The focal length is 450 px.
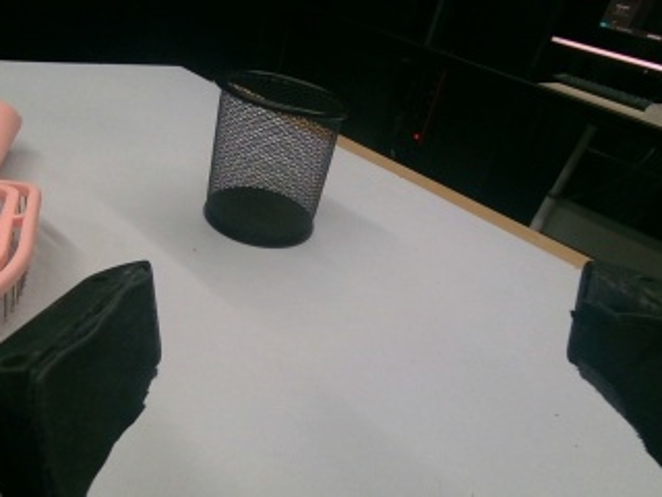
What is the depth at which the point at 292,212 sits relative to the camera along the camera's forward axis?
0.309m

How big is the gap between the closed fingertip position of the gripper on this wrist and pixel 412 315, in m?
0.186

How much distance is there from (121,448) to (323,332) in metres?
0.117

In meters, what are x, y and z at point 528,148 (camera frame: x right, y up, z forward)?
(0.707, 0.360, 1.614)

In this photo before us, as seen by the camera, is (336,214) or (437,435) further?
(336,214)

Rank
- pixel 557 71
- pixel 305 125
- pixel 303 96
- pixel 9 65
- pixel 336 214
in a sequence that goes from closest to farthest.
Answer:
pixel 305 125, pixel 303 96, pixel 336 214, pixel 9 65, pixel 557 71

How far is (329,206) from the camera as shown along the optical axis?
1.293 feet

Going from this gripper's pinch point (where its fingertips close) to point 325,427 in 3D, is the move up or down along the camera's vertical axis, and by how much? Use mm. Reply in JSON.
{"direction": "down", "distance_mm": 73}

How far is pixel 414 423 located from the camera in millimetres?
215

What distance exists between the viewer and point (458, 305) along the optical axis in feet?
1.024

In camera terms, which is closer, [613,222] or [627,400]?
[627,400]

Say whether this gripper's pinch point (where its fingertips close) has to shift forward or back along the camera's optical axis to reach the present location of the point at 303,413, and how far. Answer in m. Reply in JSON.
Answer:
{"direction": "forward", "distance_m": 0.091}

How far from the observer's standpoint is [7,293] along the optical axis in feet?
0.631

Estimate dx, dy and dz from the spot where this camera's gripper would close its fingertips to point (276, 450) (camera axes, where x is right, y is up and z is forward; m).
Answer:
(-0.030, -0.077, 0.072)

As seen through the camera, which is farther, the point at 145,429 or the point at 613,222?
the point at 613,222

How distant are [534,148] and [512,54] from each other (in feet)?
1.085

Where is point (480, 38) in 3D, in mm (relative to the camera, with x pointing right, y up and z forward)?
(568, 796, 1702)

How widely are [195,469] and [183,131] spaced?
0.366 meters

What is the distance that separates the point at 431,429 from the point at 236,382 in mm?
95

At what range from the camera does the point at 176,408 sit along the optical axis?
0.189 m

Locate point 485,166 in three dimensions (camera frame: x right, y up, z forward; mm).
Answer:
(595, 316, 1742)

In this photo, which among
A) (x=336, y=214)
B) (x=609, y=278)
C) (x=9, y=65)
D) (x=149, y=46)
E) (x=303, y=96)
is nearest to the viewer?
(x=609, y=278)

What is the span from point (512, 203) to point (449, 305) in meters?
1.516

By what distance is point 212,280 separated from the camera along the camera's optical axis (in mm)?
267

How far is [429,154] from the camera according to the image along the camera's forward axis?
6.541 ft

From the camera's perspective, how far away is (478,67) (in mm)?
1092
